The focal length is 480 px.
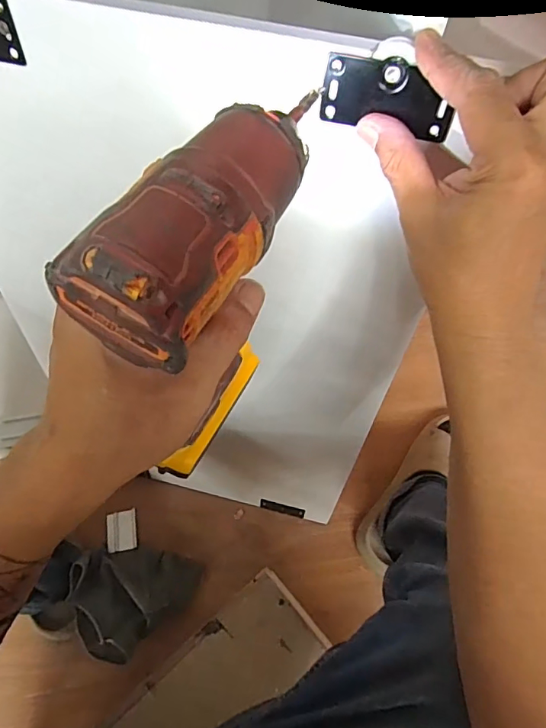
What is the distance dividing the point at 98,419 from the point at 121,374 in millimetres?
23

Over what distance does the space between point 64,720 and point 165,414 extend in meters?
0.747

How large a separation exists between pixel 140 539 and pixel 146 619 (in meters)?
0.132

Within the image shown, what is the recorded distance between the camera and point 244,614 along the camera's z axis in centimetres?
52.8

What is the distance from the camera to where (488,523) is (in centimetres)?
25.2

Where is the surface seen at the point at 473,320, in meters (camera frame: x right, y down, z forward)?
(0.107, -0.023, 0.255)

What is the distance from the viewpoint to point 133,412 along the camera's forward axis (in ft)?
0.697

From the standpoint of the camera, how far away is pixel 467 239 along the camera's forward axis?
239mm

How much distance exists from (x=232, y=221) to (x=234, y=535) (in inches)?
27.49

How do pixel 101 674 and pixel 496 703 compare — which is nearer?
pixel 496 703

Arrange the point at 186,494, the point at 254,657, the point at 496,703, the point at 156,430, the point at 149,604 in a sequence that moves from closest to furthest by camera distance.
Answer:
the point at 156,430 → the point at 496,703 → the point at 254,657 → the point at 149,604 → the point at 186,494

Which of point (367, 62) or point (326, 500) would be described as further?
point (326, 500)

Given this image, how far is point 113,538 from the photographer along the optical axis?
30.73 inches

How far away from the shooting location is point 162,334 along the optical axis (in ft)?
0.513

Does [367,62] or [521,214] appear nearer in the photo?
[521,214]

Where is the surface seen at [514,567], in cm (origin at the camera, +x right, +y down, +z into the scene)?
(12.3, 10.3, 24.2)

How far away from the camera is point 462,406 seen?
0.873 feet

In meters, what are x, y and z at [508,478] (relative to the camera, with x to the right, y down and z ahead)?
(0.124, 0.061, 0.251)

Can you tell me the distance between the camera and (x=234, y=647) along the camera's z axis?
1.690ft

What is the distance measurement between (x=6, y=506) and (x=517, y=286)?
0.275m

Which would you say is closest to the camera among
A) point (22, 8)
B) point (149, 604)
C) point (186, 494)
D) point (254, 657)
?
point (22, 8)

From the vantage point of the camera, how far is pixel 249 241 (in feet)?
0.594

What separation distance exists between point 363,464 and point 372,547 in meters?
0.137
